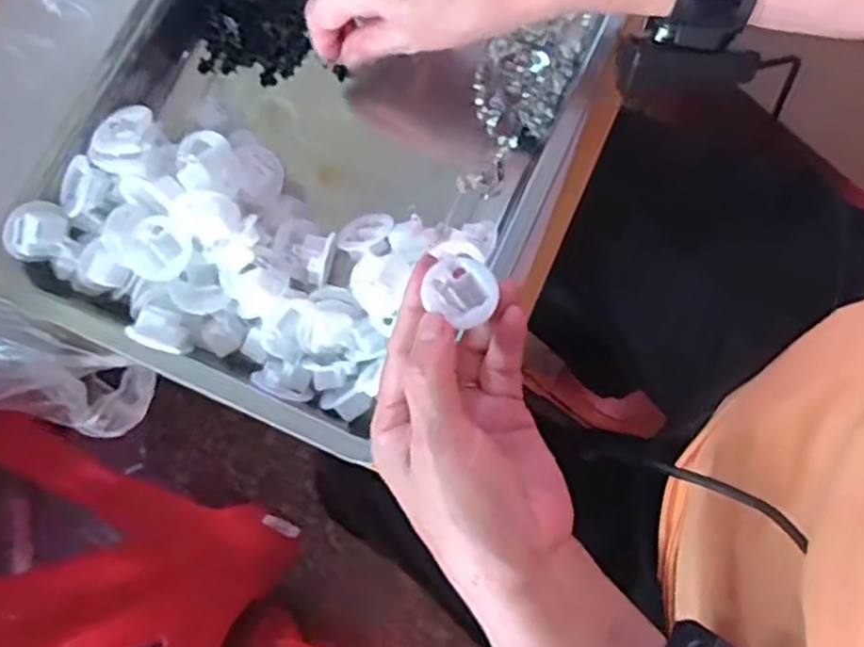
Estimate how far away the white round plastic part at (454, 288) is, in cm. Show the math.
Edges: (419, 292), (500, 292)
True size ≈ 3.7 cm
Size in pixels = 500 − 419 = 81 px
Focal length ≈ 730 px
Depth = focal length × true size / size in pixels = 730 × 3.7 / 81 = 33.3 cm
